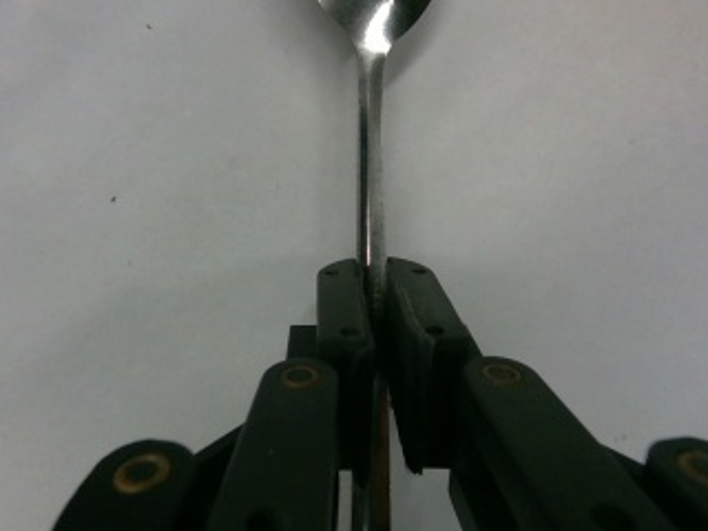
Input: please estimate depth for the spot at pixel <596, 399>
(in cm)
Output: 12.0cm
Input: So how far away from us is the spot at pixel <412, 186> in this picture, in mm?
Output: 117mm
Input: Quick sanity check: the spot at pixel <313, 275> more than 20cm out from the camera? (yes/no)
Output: no
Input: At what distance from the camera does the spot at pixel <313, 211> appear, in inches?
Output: 4.6in
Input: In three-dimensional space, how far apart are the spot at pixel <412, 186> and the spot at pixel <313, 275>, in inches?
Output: 1.3in
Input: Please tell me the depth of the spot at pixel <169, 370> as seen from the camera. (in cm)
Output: 11.5cm
